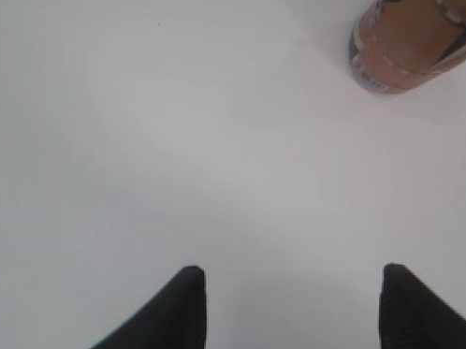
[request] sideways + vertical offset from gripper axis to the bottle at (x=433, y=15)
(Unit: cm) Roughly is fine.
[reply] right 6 / up 7
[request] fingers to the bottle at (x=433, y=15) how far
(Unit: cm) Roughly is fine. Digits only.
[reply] 15
